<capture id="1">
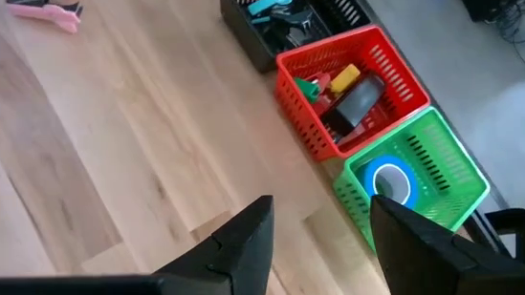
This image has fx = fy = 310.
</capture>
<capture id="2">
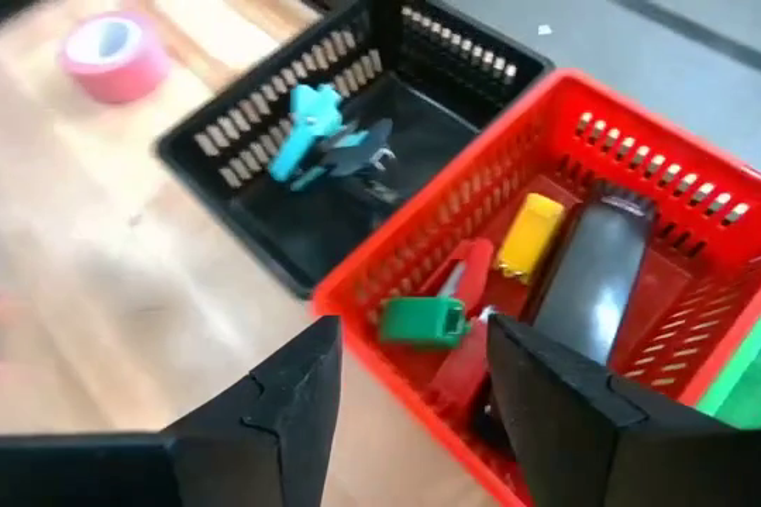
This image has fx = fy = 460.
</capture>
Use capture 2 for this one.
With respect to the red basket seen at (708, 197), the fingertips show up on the left side of the frame.
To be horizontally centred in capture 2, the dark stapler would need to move left.
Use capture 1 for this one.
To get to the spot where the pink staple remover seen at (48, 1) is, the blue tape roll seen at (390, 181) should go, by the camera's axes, 306 mm left, 160 mm up and 23 mm back.
